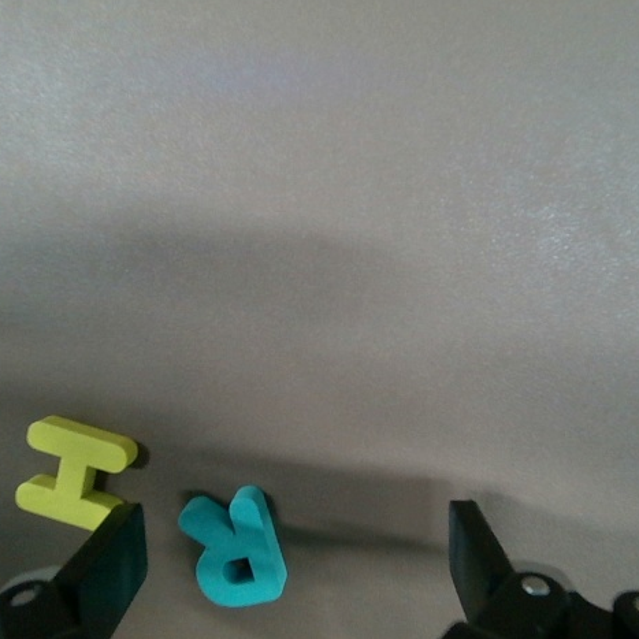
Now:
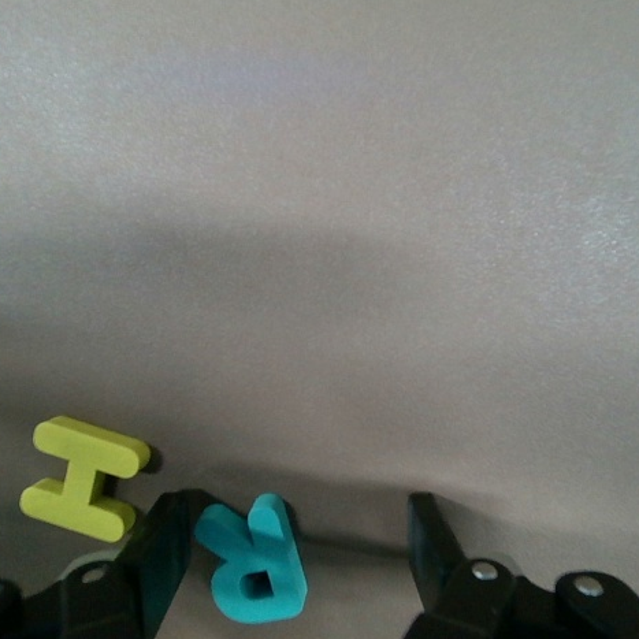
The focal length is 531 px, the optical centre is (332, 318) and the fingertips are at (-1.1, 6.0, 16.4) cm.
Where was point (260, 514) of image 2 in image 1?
[240, 505]
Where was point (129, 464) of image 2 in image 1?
[117, 460]
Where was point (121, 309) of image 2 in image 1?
[107, 315]
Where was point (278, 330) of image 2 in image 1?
[255, 332]
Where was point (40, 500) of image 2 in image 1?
[34, 494]
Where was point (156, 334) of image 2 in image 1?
[142, 337]
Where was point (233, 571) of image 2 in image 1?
[216, 558]
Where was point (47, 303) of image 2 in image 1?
[38, 309]
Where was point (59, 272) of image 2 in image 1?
[49, 281]
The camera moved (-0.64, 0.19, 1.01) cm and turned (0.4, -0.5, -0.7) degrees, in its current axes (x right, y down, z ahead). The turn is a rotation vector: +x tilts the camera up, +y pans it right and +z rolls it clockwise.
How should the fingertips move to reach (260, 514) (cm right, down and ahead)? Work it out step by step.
In image 1: (240, 505)
Lens distortion: small
With the camera's turn undone = (240, 505) rotated by (-0.4, 0.5, 0.7) degrees = (242, 508)
Disparity in x = 242 - 260 = -18 px
Pixels from centre = 242 - 332 = -90 px
Depth = (focal length × move right - pixels from centre × move ahead) / disparity = (531 × (-0.64) - (-90) × 1.01) / (-18) = (-339.84 - (-90.9)) / (-18) = -248.94 / (-18) = 13.8 cm
Right of the camera = (x - centre x) × depth / focal length = (260 - 332) × 13.8 / 531 = -1.9 cm
Down from the camera = (y - centre y) × depth / focal length = (514 - 318) × 13.8 / 531 = 5.1 cm
Offset = (right, down, depth) - fingertips = (-1.9, 5.1, 13.8) - (-1.1, 6.0, 16.4) = (-0.8, -0.9, -2.6) cm
Between the fingers? maybe
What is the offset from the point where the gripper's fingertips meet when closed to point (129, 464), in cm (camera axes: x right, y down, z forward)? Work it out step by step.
In image 1: (117, 460)
Lens distortion: small
With the camera's turn undone = (117, 460) rotated by (-0.4, 0.5, 0.7) degrees = (120, 461)
Disparity in x = 120 - 129 = -9 px, too small to triangulate
Depth by eye ≈ 14.5 cm
Right of the camera = (x - centre x) × depth / focal length = (129 - 332) × 14.5 / 531 = -5.5 cm
Down from the camera = (y - centre y) × depth / focal length = (464 - 318) × 14.5 / 531 = 4.0 cm
Offset = (right, down, depth) - fingertips = (-5.5, 4.0, 14.5) - (-1.1, 6.0, 16.4) = (-4.4, -2.0, -1.9) cm
Between the fingers? no
